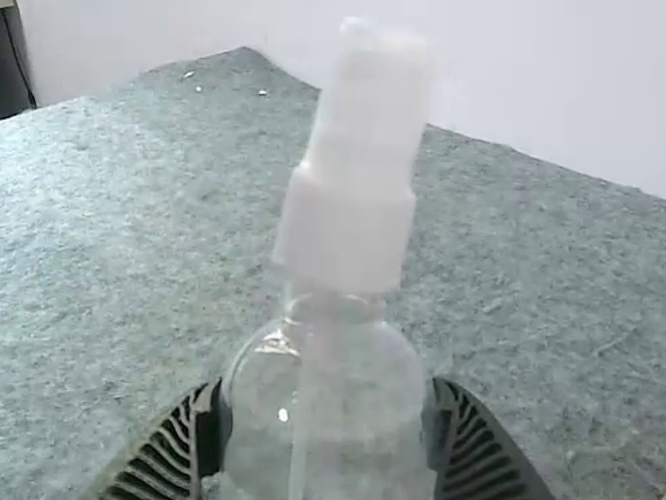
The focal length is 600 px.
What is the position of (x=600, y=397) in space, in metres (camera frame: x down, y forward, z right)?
(0.065, 0.262, 0.118)

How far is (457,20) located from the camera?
0.46m

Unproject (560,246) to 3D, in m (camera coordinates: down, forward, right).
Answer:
(-0.002, 0.352, 0.134)

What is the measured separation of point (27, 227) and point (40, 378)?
0.13m

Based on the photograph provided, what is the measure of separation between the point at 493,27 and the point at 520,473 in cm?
40.4

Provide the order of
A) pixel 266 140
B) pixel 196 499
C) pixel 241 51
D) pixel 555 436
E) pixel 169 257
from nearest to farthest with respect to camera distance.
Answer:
pixel 196 499, pixel 555 436, pixel 169 257, pixel 266 140, pixel 241 51

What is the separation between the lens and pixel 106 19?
0.79 m

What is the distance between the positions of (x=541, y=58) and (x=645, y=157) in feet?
0.32

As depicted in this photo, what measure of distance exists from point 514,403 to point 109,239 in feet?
0.81

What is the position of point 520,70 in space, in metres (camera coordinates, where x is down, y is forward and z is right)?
(-0.127, 0.432, 0.133)

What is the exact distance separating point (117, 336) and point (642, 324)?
0.859ft

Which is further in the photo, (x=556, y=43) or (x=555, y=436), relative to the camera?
(x=556, y=43)

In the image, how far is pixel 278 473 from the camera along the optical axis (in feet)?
0.37

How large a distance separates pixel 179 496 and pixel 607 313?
268 mm

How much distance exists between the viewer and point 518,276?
12.98 inches

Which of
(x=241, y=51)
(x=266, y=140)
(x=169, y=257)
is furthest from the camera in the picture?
(x=241, y=51)

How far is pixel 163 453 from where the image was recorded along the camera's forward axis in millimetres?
102

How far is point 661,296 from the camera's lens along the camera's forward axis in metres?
0.32

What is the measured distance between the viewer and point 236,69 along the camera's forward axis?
581 millimetres

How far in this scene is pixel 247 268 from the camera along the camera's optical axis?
33.7cm

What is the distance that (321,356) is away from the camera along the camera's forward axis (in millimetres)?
112

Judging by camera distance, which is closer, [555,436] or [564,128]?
[555,436]
